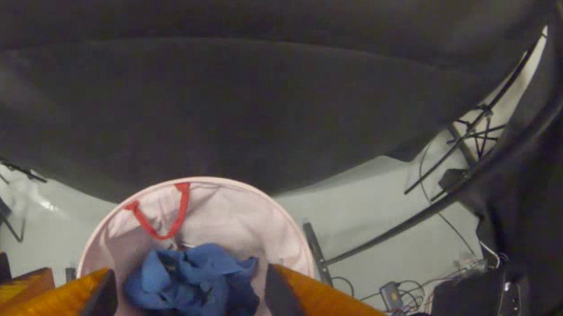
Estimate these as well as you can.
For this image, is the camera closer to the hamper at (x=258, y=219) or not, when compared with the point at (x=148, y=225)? no
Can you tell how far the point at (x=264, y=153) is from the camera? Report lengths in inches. 26.7 inches
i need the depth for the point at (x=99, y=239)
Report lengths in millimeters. 407 millimeters
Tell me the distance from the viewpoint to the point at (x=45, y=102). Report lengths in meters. 0.408 meters
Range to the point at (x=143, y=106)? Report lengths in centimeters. 47.1 centimeters
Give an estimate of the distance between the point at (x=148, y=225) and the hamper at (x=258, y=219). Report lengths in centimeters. 21.5 centimeters
